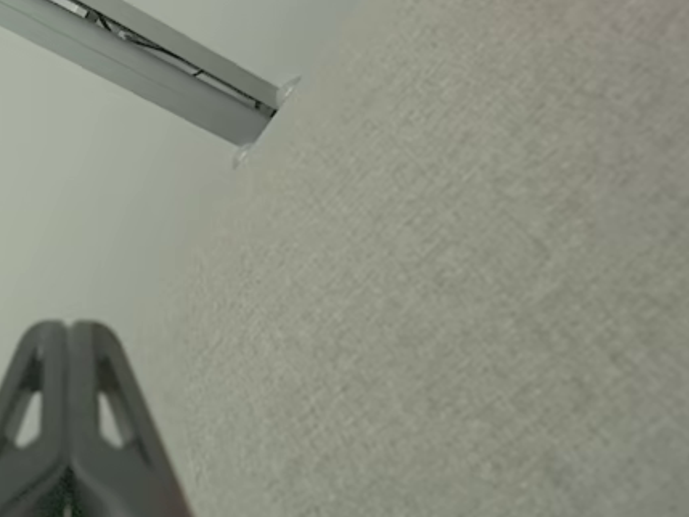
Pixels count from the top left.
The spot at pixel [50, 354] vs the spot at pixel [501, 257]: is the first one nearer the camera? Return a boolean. True
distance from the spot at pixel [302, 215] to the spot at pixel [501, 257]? 115 mm
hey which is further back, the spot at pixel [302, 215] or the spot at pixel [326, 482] The spot at pixel [302, 215]
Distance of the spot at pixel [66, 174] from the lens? 715 mm
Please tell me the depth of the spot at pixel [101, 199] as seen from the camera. 740 mm
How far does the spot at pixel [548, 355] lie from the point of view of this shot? 219 mm
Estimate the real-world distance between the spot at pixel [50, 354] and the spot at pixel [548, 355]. 156 mm
